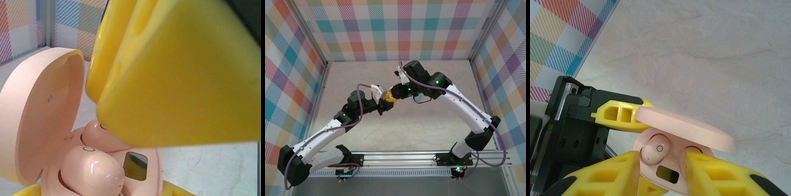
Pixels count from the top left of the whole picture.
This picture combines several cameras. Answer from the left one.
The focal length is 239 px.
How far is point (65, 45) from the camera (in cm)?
88.5
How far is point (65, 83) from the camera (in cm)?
9.1
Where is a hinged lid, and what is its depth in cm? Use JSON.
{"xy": [33, 120], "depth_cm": 6.8}
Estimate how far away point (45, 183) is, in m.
0.072
